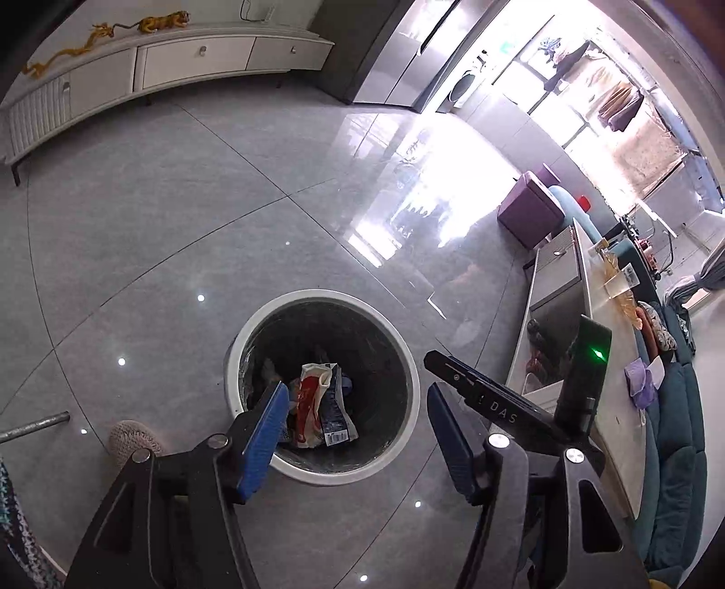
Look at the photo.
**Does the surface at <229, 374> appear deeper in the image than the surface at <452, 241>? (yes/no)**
No

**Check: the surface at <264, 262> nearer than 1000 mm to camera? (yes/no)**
Yes

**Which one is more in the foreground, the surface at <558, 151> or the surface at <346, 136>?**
The surface at <346, 136>

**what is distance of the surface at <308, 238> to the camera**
748 mm

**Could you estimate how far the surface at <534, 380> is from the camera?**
654 mm

